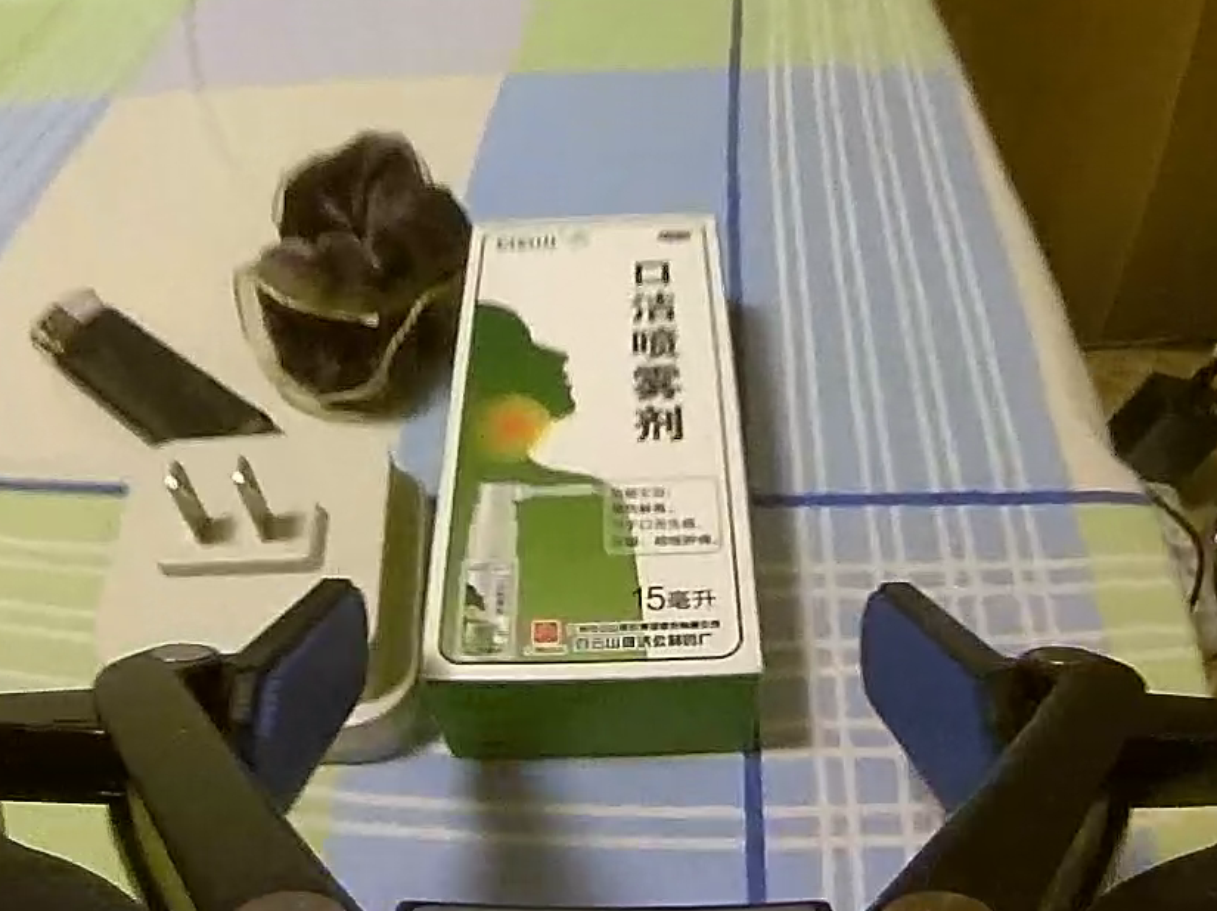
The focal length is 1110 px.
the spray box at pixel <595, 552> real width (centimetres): 5.5
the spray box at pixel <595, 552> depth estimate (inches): 7.4
